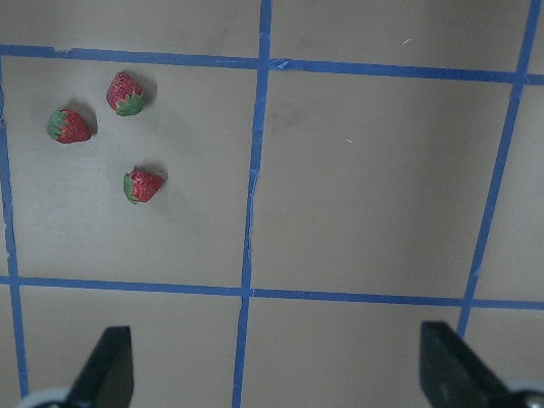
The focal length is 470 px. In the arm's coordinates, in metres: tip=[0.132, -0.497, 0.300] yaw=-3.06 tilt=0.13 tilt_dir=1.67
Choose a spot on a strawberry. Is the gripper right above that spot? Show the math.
Strawberry: pixel (126, 97)
Going straight down, the gripper lands at: (251, 152)
Error right in the image ≈ -0.109 m
Error up in the image ≈ 0.058 m
Image right, in the arm's axes = (cos(yaw), sin(yaw)) = (cos(-3.06), sin(-3.06)) = (-0.997, -0.082)
Image up, in the arm's axes = (-sin(yaw), cos(yaw)) = (0.082, -0.997)
Move = error right * image right + error up * image up = -0.109 * (-0.997, -0.082) + 0.058 * (0.082, -0.997) = (0.113, -0.049) m
Target = tip + move = (0.132, -0.497) + (0.113, -0.049) = (0.245, -0.546) m
Length of the move = sqrt(0.113^2 + (-0.049)^2) = 0.123 m
Lined up (within 0.02 m)? 0.123 >= 0.02, so no
